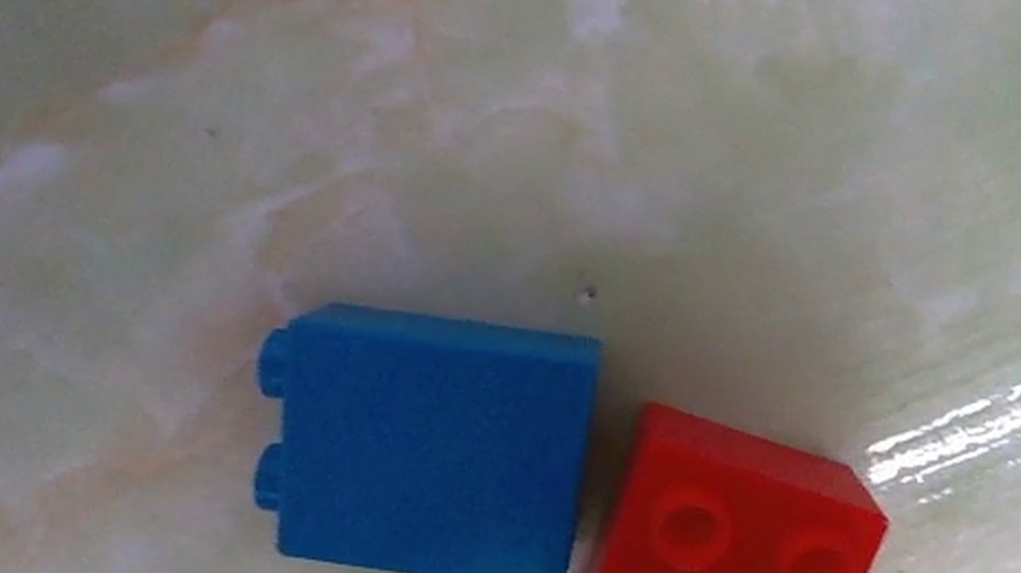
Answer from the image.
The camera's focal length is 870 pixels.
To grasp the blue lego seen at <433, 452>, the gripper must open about 3.8cm.
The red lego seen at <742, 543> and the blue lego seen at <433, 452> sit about 4.0cm from each other.
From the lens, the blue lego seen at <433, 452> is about 10.9cm away.
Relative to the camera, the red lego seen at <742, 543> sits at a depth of 10.5cm.
